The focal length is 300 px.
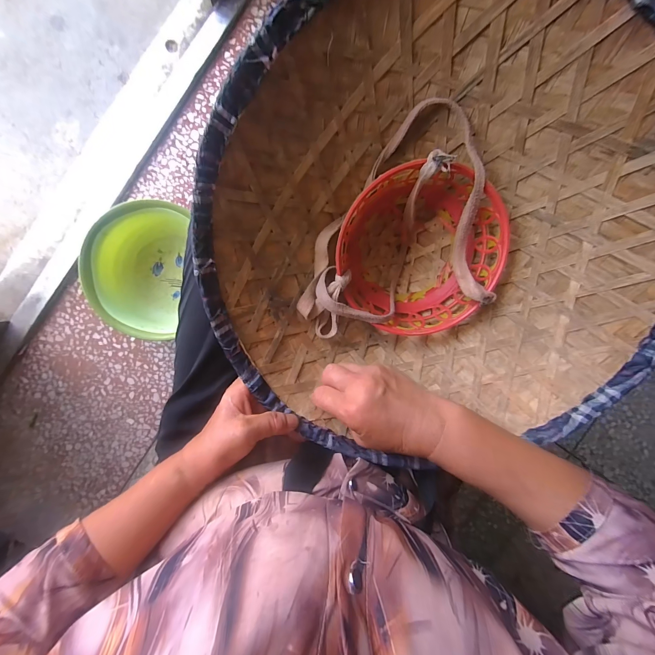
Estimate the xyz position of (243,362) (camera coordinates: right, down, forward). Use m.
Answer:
(-0.084, 0.035, 0.294)

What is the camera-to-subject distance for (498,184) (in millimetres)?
316

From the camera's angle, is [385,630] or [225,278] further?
[225,278]

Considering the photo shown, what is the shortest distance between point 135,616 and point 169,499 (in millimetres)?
96

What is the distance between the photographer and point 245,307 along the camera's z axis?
29.9cm

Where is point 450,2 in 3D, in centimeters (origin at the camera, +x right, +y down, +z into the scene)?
(9.4, -24.8, 22.5)

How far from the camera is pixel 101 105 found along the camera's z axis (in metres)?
0.63

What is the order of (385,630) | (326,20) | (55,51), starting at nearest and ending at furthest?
(385,630), (326,20), (55,51)

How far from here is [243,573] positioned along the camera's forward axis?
17.8 centimetres

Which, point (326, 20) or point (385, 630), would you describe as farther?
point (326, 20)

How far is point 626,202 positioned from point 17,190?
3.327ft

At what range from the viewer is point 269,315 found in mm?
316

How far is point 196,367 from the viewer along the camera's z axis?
1.019ft

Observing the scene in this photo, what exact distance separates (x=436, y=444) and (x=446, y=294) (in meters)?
0.19

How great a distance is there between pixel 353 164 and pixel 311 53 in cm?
9.7

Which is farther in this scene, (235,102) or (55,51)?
(55,51)

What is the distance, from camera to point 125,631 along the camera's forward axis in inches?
6.45

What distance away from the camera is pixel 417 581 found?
177mm

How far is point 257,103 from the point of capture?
0.23m

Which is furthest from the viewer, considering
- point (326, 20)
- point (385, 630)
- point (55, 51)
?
point (55, 51)

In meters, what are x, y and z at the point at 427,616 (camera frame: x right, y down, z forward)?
(0.056, 0.162, 0.166)

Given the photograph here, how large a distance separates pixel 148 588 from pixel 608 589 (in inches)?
12.60

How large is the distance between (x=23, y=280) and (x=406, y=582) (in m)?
0.87
